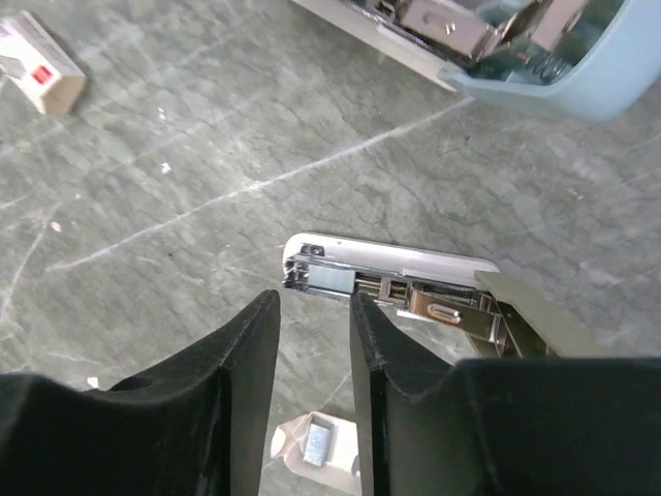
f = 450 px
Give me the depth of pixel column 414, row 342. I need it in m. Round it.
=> 0.10
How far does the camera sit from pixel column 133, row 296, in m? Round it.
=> 0.28
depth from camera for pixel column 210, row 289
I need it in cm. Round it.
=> 26
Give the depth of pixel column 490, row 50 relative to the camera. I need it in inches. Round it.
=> 6
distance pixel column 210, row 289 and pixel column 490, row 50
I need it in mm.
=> 188
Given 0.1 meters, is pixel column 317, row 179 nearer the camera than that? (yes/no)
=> no
